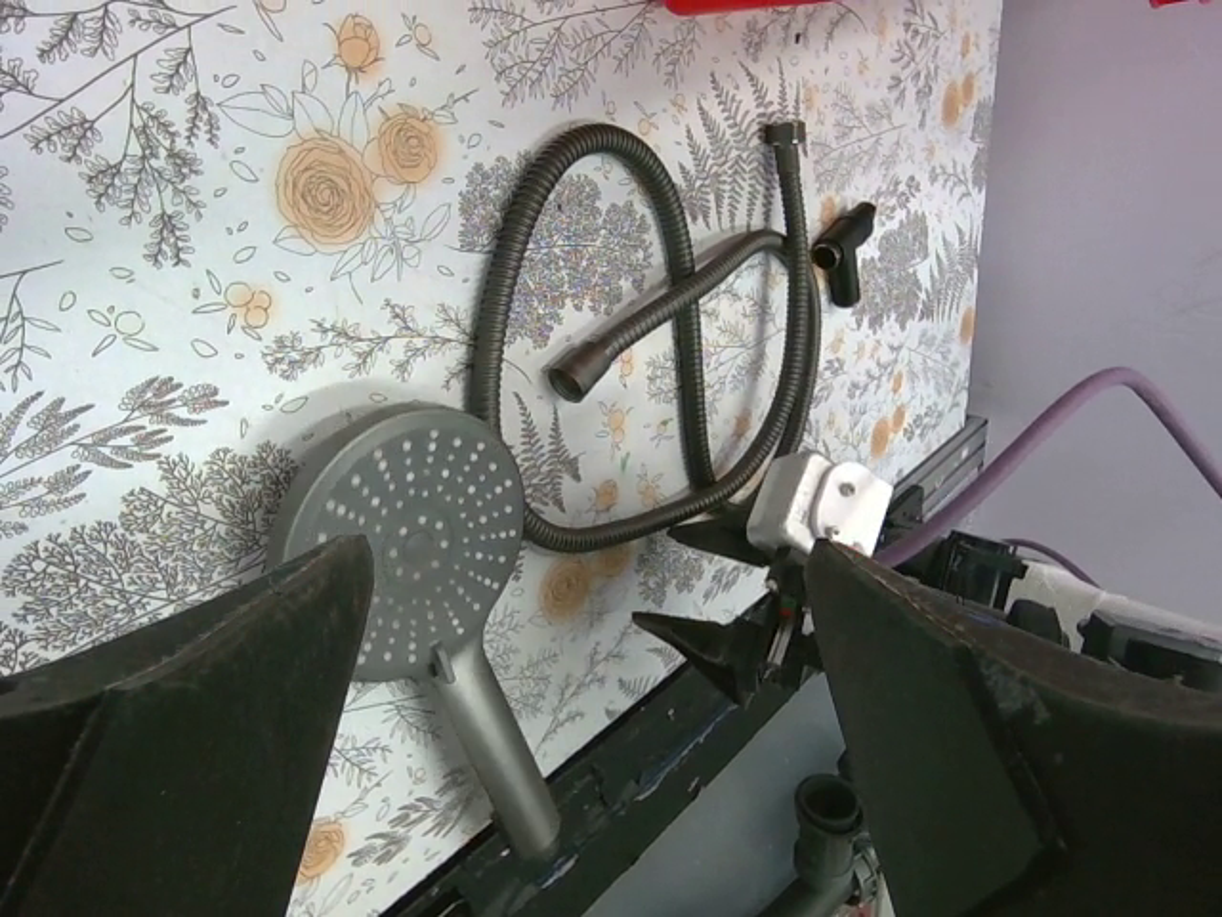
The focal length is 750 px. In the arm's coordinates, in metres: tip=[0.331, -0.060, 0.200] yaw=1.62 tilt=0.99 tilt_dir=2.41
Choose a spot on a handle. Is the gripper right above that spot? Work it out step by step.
Handle: pixel (472, 698)
Spot straight below the gripper: (225, 431)
Error right in the image ≈ 0.085 m
Error up in the image ≈ -0.132 m
Image right, in the arm's axes = (cos(yaw), sin(yaw)) = (cos(1.62), sin(1.62)) = (-0.049, 0.999)
Image up, in the arm's axes = (-sin(yaw), cos(yaw)) = (-0.999, -0.049)
Move = error right * image right + error up * image up = 0.085 * (-0.049, 0.999) + (-0.132) * (-0.999, -0.049) = (0.128, 0.091) m
Target = tip + move = (0.331, -0.060) + (0.128, 0.091) = (0.459, 0.031) m
Distance to move = sqrt(0.128^2 + 0.091^2) = 0.157 m
Lined up (within 0.02 m)? 0.157 >= 0.02, so no
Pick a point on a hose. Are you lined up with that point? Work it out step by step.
Hose: pixel (711, 488)
Spot straight below the gripper: (225, 431)
Error right in the image ≈ 0.287 m
Error up in the image ≈ -0.075 m
Image right, in the arm's axes = (cos(yaw), sin(yaw)) = (cos(1.62), sin(1.62)) = (-0.049, 0.999)
Image up, in the arm's axes = (-sin(yaw), cos(yaw)) = (-0.999, -0.049)
Move = error right * image right + error up * image up = 0.287 * (-0.049, 0.999) + (-0.075) * (-0.999, -0.049) = (0.061, 0.290) m
Target = tip + move = (0.331, -0.060) + (0.061, 0.290) = (0.392, 0.230) m
Distance to move = sqrt(0.061^2 + 0.290^2) = 0.296 m
Lined up (within 0.02 m)? 0.296 >= 0.02, so no
